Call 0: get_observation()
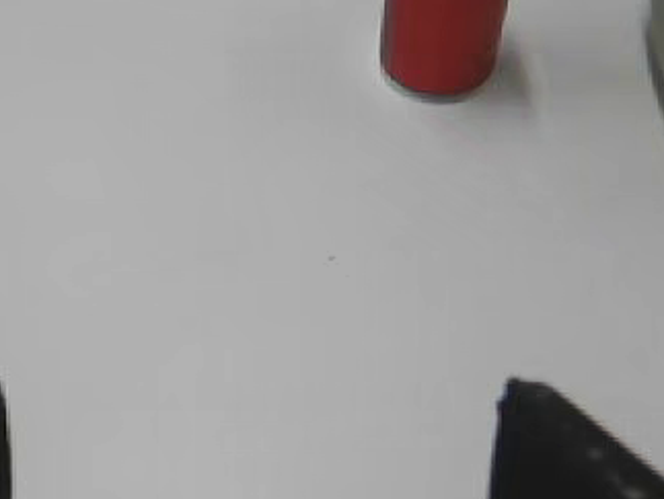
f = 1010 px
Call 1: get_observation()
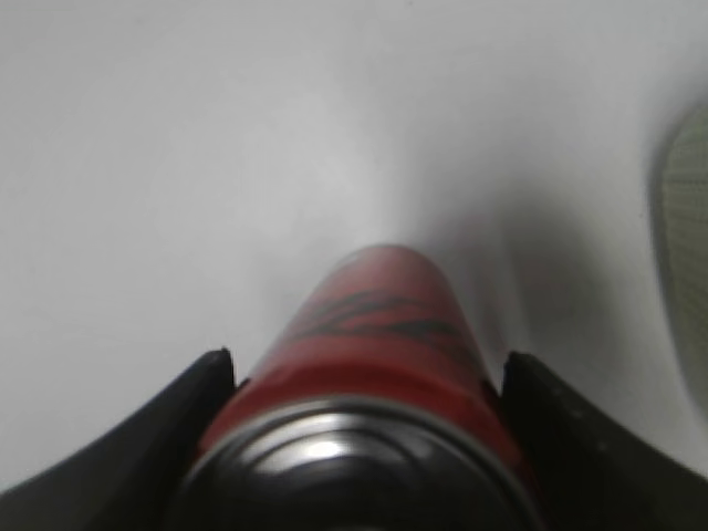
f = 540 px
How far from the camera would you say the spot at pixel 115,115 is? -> Looks like 21.6 centimetres.
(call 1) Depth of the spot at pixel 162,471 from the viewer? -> I'd say 8.2 centimetres.
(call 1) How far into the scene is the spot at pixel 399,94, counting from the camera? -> I'd estimate 20.9 centimetres.
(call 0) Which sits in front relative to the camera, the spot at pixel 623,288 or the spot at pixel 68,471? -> That's the spot at pixel 68,471.
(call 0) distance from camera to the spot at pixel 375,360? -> The depth is 39.5 centimetres.
